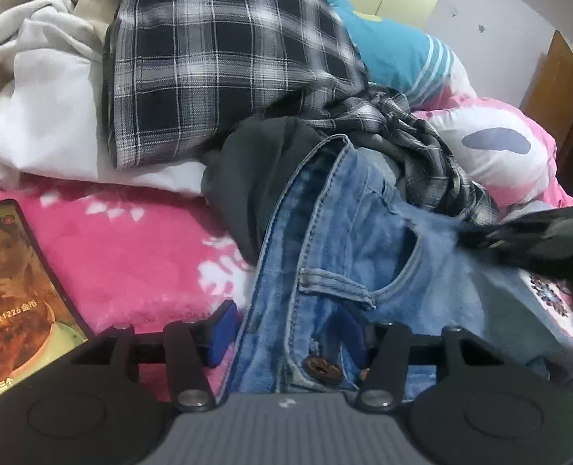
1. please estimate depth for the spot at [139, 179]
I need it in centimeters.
roughly 19.6 cm
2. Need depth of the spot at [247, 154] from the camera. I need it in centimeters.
roughly 22.0 cm
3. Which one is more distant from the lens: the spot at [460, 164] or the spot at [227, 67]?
the spot at [460, 164]
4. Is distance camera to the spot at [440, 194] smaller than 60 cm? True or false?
true
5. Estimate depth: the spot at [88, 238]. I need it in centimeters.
roughly 15.1 cm
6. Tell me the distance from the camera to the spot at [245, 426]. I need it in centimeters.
roughly 5.0 cm
